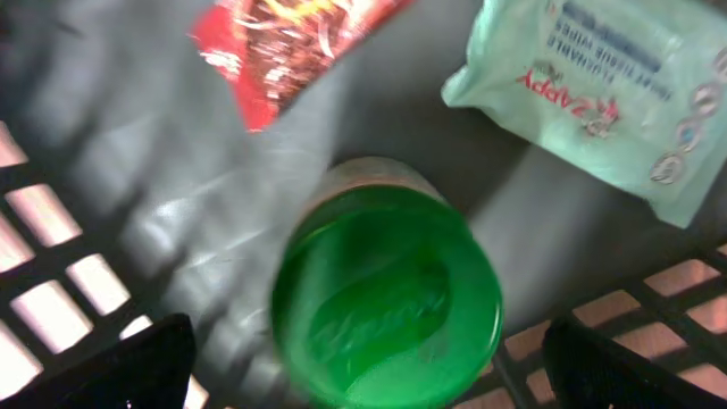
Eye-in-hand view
If this image had been mistakenly mirrored left-to-right, on which side of the pale green wipes pack located at (602, 103) would the red packet located at (283, 44) appear, left or right?
right
If the aim is to nudge the pale green wipes pack located at (602, 103) so it ends up nearer the red packet located at (283, 44), should the gripper contact the pale green wipes pack located at (602, 103) on its right or left side from the camera's perspective?
right
